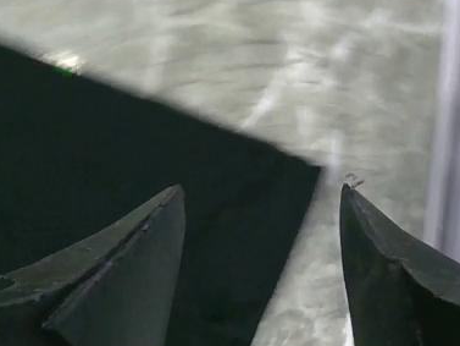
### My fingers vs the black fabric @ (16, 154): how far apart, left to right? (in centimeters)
For the black fabric @ (16, 154): 13.6 cm to the left.

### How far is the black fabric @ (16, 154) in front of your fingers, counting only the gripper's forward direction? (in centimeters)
That'd be 7.6 cm.

